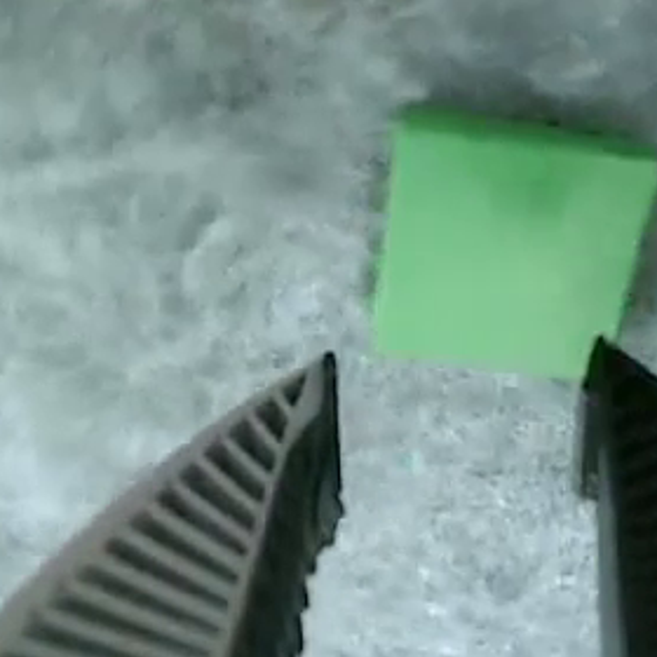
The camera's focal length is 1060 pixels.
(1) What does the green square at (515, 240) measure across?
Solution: around 3.5 centimetres
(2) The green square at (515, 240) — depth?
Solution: around 14.9 centimetres
